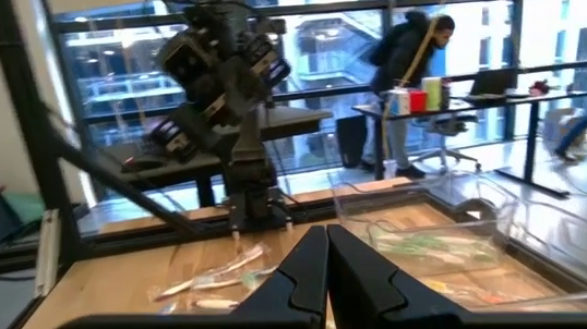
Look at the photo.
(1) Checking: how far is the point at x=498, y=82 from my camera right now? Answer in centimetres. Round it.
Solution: 270 centimetres
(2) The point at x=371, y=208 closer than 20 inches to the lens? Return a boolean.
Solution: false
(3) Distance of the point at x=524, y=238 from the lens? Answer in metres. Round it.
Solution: 0.52 metres
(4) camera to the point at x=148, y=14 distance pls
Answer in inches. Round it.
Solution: 135 inches
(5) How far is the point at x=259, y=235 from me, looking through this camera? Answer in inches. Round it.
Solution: 27 inches
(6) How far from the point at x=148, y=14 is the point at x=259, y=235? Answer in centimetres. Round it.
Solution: 344 centimetres
